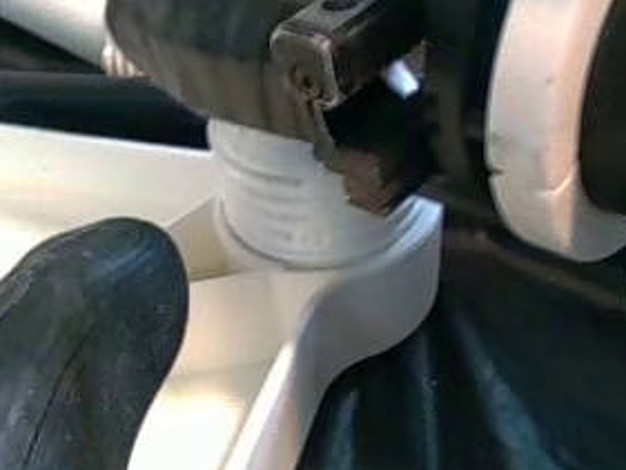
Could you check if the corner socket at pixel (x=346, y=277) is closer to the camera than 10 cm?
a. Yes
b. No
b. No
What's farther from the viewpoint: point (x=177, y=199) or point (x=339, y=148)?
a. point (x=339, y=148)
b. point (x=177, y=199)
b. point (x=177, y=199)
Compare the depth of point (x=125, y=308) and point (x=339, y=94); which is closer to the camera?
a. point (x=125, y=308)
b. point (x=339, y=94)
a. point (x=125, y=308)
camera to point (x=350, y=116) distance pls
a. 28 cm
b. 13 cm
b. 13 cm
Find the distance between point (x=350, y=223) and the camera.
a. 28 cm
b. 18 cm
c. 43 cm
b. 18 cm
